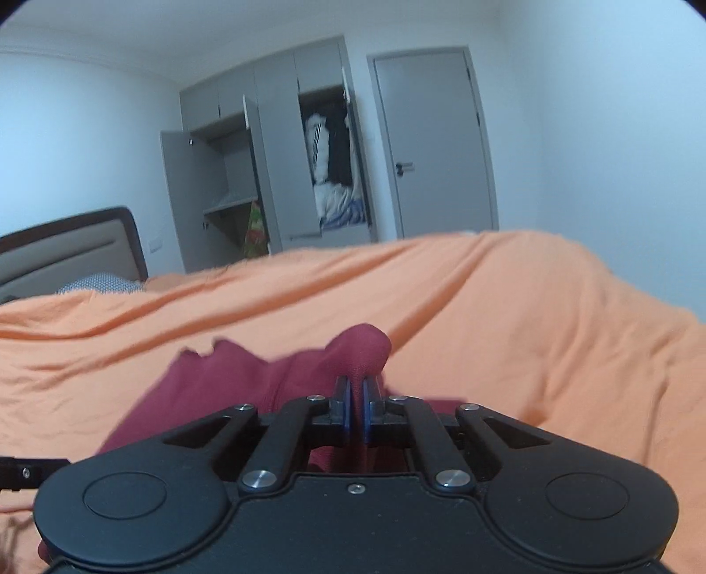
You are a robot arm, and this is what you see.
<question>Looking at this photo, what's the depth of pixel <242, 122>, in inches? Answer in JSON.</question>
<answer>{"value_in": 111.1}</answer>
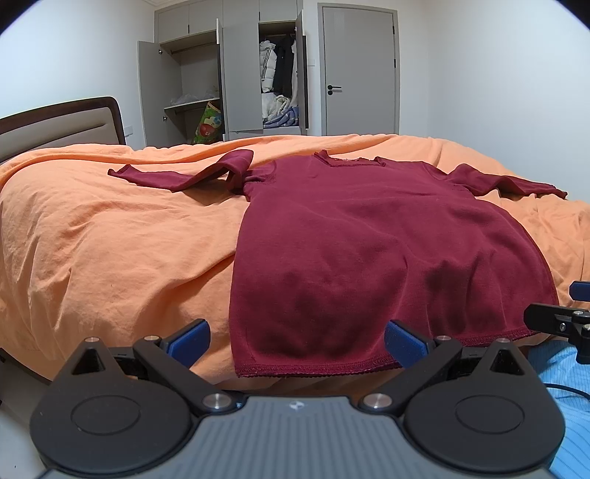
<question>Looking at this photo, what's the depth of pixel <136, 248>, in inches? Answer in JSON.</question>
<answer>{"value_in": 10.4}</answer>
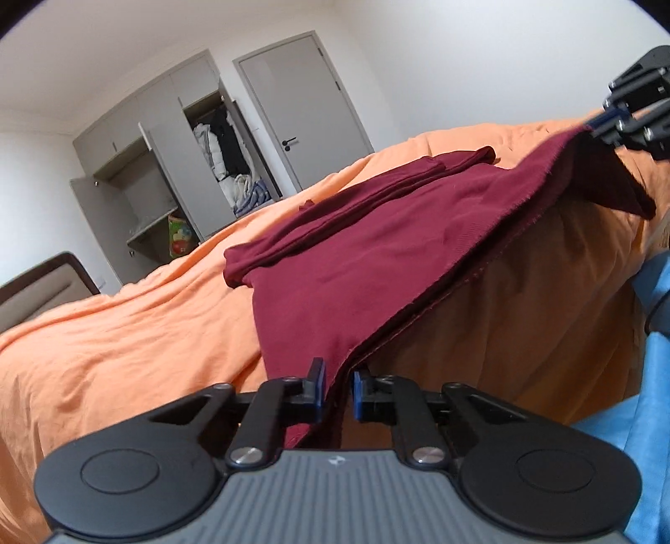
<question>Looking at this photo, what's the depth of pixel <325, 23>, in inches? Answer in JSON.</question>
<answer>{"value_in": 91.2}</answer>
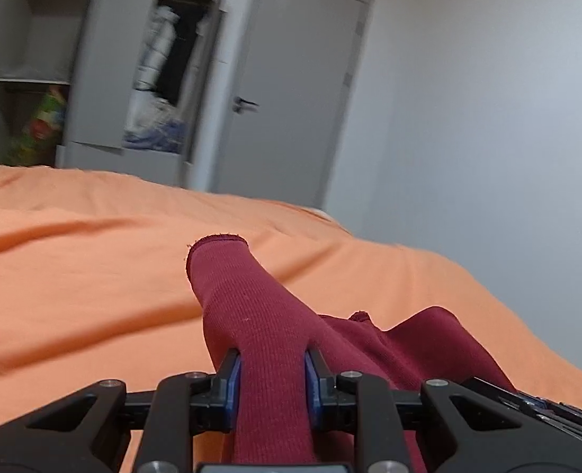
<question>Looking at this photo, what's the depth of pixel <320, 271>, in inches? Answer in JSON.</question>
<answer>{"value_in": 26.8}</answer>
